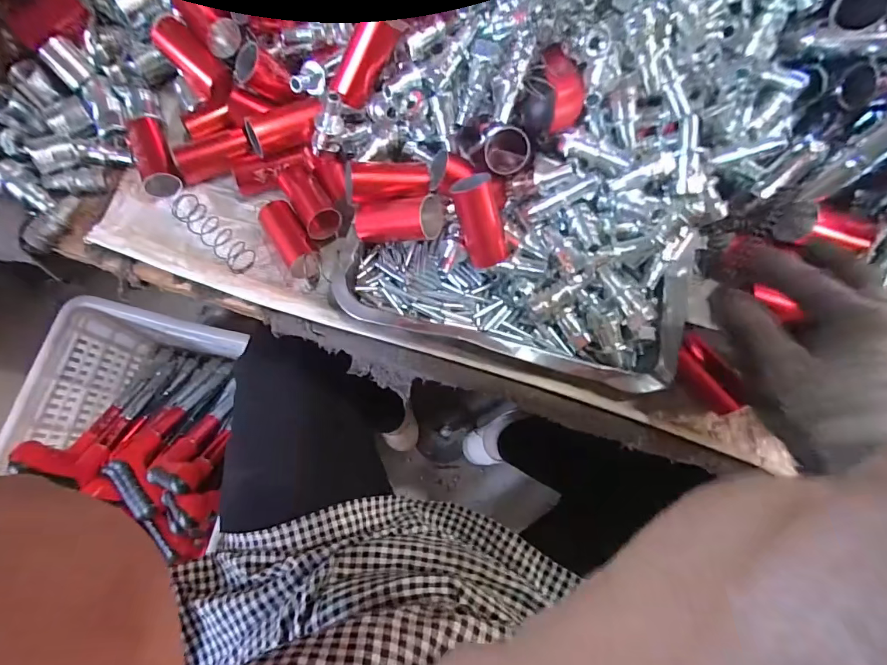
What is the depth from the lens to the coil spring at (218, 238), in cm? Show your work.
Opposite edges: (175, 197), (251, 269)
Physical size across the view ~ 8.6 cm
Size in the image = sqrt((251 - 175)**2 + (269 - 197)**2) = 105 px
Focal length ~ 440 px
Distance = focal length * physical size / size in the image = 440 * 8.6 / 105 = 36.0 cm
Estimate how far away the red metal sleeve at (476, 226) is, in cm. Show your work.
Opposite edges: (471, 175), (495, 265)
Physical size across the view ~ 6.7 cm
Size in the image = sqrt((495 - 471)**2 + (265 - 175)**2) = 93 px
Distance = focal length * physical size / size in the image = 440 * 6.7 / 93 = 31.7 cm
